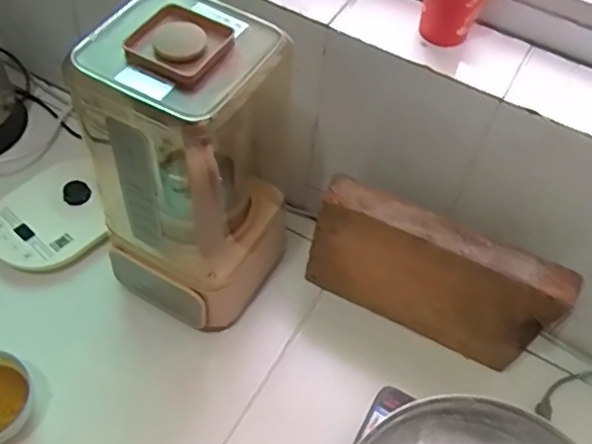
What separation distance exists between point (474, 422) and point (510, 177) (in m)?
0.274

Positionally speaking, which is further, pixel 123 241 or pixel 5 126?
pixel 5 126

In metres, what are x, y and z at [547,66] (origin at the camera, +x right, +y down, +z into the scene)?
(0.267, -0.164, 0.645)

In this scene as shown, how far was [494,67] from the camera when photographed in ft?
2.107

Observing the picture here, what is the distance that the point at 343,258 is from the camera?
77.4 cm

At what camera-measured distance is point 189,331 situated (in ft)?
2.653

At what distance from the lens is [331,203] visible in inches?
27.49

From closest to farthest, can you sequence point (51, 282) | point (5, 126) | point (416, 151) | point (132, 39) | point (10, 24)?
point (132, 39), point (416, 151), point (51, 282), point (5, 126), point (10, 24)

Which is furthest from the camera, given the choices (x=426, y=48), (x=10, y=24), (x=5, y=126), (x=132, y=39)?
(x=10, y=24)

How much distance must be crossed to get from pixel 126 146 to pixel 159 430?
0.389m

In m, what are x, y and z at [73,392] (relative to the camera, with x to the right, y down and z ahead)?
(-0.294, 0.225, 0.768)

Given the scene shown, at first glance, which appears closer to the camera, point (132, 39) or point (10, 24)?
point (132, 39)

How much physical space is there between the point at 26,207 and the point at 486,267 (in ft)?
2.071

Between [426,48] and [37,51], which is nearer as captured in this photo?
[426,48]

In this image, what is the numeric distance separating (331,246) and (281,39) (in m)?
0.278

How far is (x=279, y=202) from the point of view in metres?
0.779

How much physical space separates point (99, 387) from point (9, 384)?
0.113 m

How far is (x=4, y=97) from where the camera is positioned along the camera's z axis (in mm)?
984

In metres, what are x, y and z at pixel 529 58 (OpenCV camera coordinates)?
(0.251, -0.174, 0.651)

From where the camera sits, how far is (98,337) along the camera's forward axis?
2.652ft

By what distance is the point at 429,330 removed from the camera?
30.86 inches

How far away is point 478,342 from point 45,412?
1.824ft

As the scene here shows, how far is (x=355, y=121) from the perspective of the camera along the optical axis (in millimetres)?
753
